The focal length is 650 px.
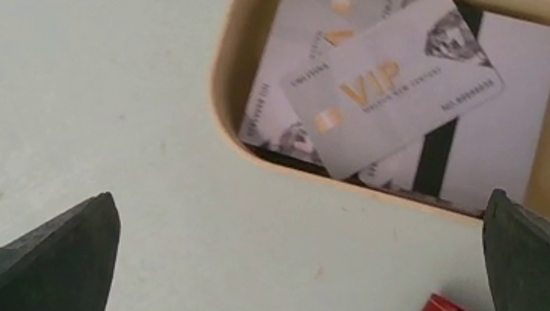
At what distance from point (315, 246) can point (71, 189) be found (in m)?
0.127

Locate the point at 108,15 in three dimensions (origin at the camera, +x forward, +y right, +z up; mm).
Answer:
(339, -86, 72)

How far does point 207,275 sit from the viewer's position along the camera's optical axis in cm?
32.1

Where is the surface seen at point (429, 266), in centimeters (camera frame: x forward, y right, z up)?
(30.5, 7.3, -5.2)

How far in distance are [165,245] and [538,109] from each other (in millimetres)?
186

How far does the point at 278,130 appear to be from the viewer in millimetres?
293

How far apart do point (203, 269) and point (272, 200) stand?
0.158ft

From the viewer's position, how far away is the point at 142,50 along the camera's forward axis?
335mm

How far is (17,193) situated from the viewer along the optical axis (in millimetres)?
340

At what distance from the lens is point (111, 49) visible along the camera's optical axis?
1.107 feet

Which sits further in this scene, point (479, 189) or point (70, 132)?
point (70, 132)

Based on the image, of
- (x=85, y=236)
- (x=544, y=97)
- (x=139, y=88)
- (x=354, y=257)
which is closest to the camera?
(x=85, y=236)

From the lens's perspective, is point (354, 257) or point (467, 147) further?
point (354, 257)

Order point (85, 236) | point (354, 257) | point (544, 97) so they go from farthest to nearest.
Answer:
point (354, 257)
point (544, 97)
point (85, 236)

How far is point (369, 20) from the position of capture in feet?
0.952

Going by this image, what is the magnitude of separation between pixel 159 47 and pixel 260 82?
68 millimetres

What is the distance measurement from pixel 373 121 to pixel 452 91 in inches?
1.45

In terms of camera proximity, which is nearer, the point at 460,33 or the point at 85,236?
the point at 85,236

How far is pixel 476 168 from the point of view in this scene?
279mm

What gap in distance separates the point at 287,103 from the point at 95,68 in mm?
109

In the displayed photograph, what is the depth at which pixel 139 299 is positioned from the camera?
1.070 ft

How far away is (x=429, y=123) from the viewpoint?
283 mm

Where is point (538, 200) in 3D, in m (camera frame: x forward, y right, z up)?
(0.290, 0.119, -0.020)
